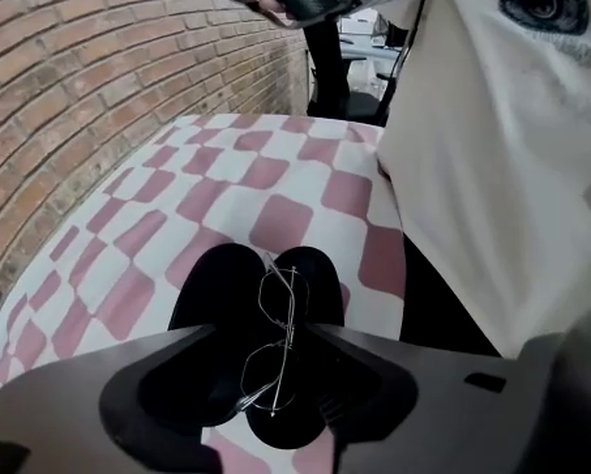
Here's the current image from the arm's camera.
- Check if point (166, 350) is closer to camera than point (165, 55). Reply YES or NO.
- YES.
- Of point (91, 337) and point (398, 102), is the latter farther from the camera? Reply YES or NO.
- YES.
- From the camera's point of view, is point (299, 60) or point (422, 240) farther away?
- Point (299, 60).
- distance camera point (358, 212)
- 10.1 in.
- For the log: distance between point (166, 350) and point (358, 212)?
- 9.7 in.
- Measure how far point (299, 60) and point (91, 337) are from each other.
- 70.7 in.
